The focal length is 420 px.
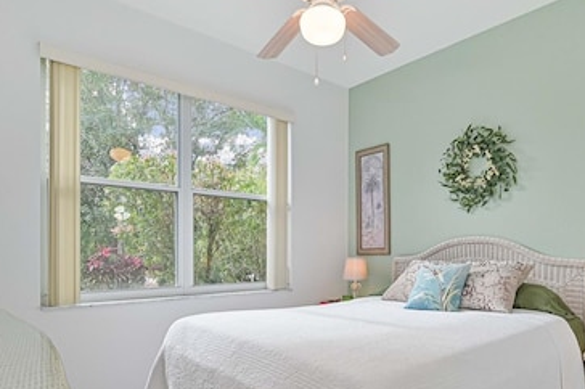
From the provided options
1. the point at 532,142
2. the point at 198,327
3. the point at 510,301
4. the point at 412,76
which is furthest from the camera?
the point at 412,76

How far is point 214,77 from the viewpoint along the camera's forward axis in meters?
3.66

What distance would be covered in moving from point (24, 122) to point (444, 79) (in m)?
3.15

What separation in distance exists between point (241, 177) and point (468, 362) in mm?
2693

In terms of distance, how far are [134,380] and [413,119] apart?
10.5 feet

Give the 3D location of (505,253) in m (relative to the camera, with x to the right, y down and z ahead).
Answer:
(1.62, 0.45, 3.04)

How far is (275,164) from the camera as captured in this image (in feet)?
13.0

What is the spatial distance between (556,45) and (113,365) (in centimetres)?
383

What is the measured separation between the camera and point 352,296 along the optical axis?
401cm

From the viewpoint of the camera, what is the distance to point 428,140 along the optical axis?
379 centimetres

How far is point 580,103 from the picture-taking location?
2.81 m

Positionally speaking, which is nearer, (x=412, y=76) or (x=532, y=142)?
(x=532, y=142)

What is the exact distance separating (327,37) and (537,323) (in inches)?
72.7

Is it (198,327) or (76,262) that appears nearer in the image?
(198,327)

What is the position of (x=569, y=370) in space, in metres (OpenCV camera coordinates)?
(1.47, 0.93, 2.00)

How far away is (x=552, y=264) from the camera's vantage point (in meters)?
2.76

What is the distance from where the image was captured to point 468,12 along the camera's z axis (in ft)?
10.6

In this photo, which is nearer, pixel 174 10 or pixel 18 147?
pixel 18 147

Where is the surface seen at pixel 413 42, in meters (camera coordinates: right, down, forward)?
(1.05, -1.26, 3.70)

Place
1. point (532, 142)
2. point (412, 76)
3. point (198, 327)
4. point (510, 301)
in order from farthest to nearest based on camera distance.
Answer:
point (412, 76) > point (532, 142) > point (510, 301) > point (198, 327)

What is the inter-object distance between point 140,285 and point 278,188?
57.9 inches

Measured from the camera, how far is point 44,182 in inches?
113

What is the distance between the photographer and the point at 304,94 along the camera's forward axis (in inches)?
169
